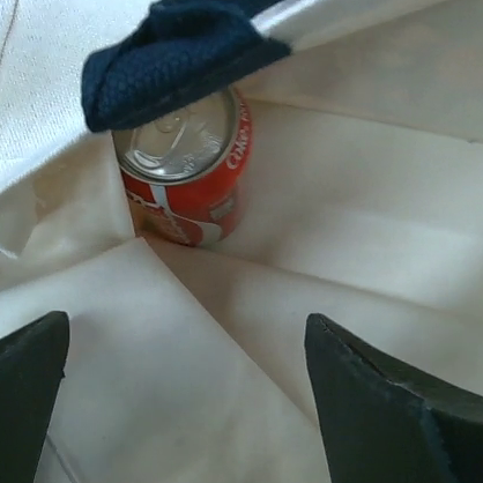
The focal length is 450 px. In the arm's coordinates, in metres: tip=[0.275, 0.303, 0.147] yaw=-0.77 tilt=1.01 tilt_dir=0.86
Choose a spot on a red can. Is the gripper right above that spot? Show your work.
Red can: pixel (183, 162)
Where the gripper would land: (193, 326)
Gap right in the picture ≈ -0.003 m
Gap up in the picture ≈ 0.061 m
Picture right, in the arm's axes = (cos(yaw), sin(yaw)) = (cos(-0.77), sin(-0.77)) = (0.718, -0.696)
Picture up, in the arm's axes = (-sin(yaw), cos(yaw)) = (0.696, 0.718)
Move = gap right × picture right + gap up × picture up = -0.003 × (0.718, -0.696) + 0.061 × (0.696, 0.718) = (0.040, 0.046) m
New position = tip + move = (0.275, 0.303) + (0.040, 0.046) = (0.315, 0.349) m
Length of the move = √(0.040² + 0.046²) = 0.061 m
Lined up (within 0.02 m)? 0.061 ≥ 0.02, so no
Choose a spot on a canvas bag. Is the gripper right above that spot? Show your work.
Canvas bag: pixel (365, 220)
Where the gripper would land: (193, 326)
Gap right in the picture ≈ 0.094 m
Gap up in the picture ≈ 0.064 m
Picture right, in the arm's axes = (cos(yaw), sin(yaw)) = (cos(-0.77), sin(-0.77)) = (0.718, -0.696)
Picture up, in the arm's axes = (-sin(yaw), cos(yaw)) = (0.696, 0.718)
Move = gap right × picture right + gap up × picture up = 0.094 × (0.718, -0.696) + 0.064 × (0.696, 0.718) = (0.112, -0.019) m
New position = tip + move = (0.275, 0.303) + (0.112, -0.019) = (0.387, 0.284) m
Length of the move = √(0.112² + (-0.019)²) = 0.114 m
Lined up (within 0.02 m)? 0.114 ≥ 0.02, so no
